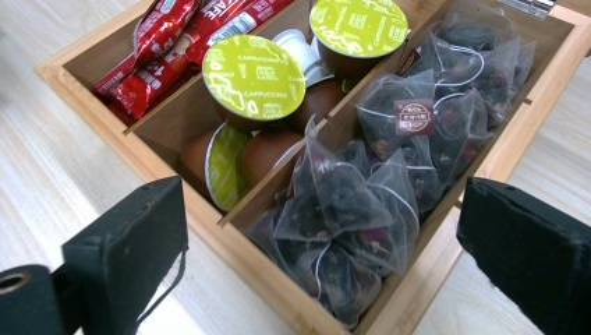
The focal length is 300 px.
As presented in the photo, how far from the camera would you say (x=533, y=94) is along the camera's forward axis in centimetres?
14.8

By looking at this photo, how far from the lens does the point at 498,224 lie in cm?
7.6

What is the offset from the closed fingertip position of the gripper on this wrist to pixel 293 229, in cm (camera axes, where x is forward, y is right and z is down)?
(2.5, -0.9, 1.9)

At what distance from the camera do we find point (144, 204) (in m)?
0.07

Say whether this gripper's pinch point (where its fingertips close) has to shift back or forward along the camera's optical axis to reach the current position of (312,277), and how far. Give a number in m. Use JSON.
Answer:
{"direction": "forward", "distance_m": 0.026}

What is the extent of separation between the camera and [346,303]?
0.13 m

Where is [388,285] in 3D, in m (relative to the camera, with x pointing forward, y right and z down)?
(0.124, 0.039, 0.048)

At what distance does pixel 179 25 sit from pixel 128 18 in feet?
0.11

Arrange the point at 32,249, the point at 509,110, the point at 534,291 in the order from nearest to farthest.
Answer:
the point at 534,291 < the point at 509,110 < the point at 32,249

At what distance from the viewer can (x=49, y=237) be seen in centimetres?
20.1

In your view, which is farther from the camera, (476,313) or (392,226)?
(476,313)

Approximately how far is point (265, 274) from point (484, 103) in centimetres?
13.9

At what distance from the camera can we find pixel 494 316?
0.17 metres

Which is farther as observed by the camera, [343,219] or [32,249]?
[32,249]

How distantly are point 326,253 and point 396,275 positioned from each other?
0.03 meters

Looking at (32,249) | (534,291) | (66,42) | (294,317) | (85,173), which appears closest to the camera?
(534,291)

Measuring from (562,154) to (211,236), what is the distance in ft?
0.81

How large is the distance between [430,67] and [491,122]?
0.148 feet

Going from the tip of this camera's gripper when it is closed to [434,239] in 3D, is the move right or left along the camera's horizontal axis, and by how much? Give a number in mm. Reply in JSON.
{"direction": "right", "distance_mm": 46}

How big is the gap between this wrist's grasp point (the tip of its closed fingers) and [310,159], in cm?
1.9

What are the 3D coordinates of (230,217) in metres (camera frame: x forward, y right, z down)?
(0.126, -0.026, 0.020)

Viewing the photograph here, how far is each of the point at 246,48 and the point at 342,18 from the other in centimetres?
5.5

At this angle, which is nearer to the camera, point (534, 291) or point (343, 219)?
point (534, 291)

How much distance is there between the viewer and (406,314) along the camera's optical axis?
0.350ft

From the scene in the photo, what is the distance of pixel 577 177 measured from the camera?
8.14 inches

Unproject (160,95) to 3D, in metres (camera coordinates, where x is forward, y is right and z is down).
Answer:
(0.188, -0.083, -0.045)

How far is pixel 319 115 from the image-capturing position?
17.5cm
